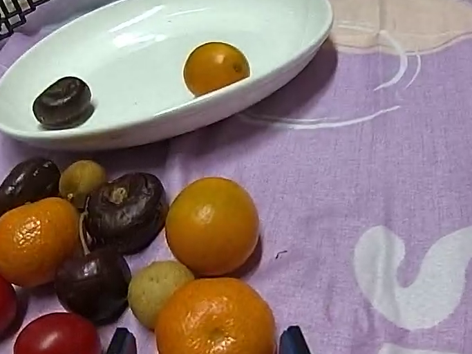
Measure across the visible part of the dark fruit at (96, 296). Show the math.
Real span ≈ 2.8 cm
Opposite edges: (86, 253), (103, 323)
Span in pixels = √((103 - 86)² + (323 - 253)²) = 72 px
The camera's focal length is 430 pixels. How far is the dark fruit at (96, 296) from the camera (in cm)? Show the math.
Depth = focal length · real span / span in pixels = 430 · 2.8 / 72 = 16.7 cm
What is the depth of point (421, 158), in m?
0.181
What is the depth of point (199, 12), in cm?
35.2
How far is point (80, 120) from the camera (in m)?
0.265
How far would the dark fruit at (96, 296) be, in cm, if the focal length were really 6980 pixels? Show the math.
Depth = focal length · real span / span in pixels = 6980 · 2.8 / 72 = 271.4 cm
